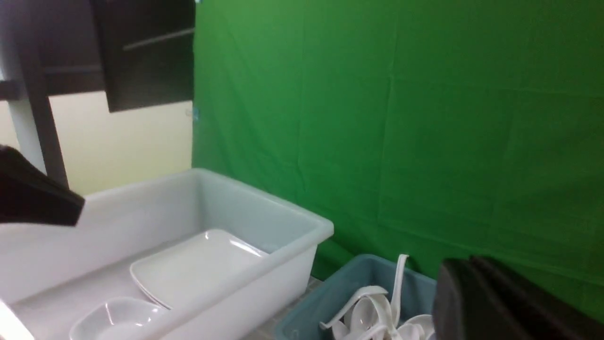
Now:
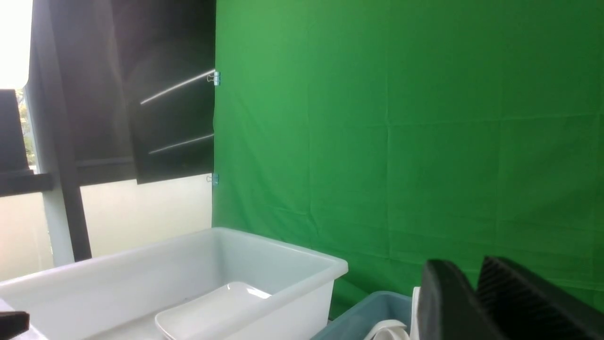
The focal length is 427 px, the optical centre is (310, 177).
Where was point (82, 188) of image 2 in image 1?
[50, 98]
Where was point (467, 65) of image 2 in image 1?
[493, 24]
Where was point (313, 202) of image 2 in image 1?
[301, 154]
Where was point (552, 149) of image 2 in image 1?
[572, 135]
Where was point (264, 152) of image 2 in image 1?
[250, 92]
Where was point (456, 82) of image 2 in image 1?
[477, 43]
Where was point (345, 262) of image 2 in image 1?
[332, 224]
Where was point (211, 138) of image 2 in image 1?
[191, 62]
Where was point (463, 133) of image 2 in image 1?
[476, 103]
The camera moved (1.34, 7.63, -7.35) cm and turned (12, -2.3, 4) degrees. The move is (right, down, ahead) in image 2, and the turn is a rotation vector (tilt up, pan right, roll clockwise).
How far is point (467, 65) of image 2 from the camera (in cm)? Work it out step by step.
In image 1: (493, 24)
Lens distortion: small
With the camera's turn undone = (493, 24) rotated by (-12, 2.3, -4) degrees = (495, 105)
Shift in y = 105 - 65 = 40 px
Pixels from centre = 105 - 177 = -72 px
Depth = (focal length · move down - pixels from centre · move ahead) / shift = (427 · 7.63 - (-72) · (-7.35)) / 40 = (3258.01 - 529.2) / 40 = 2728.81 / 40 = 68.2 cm
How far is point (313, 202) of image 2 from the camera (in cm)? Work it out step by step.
In image 1: (301, 154)
Lens distortion: small
With the camera's turn undone = (301, 154) rotated by (-12, 2.3, -4) degrees = (320, 244)
Shift in y = 244 - 202 = 42 px
Pixels from centre = 244 - 177 = 67 px
Depth = (focal length · move down - pixels from centre · move ahead) / shift = (427 · 7.63 - 67 · (-7.35)) / 42 = (3258.01 - (-492.45)) / 42 = 3750.46 / 42 = 89.3 cm
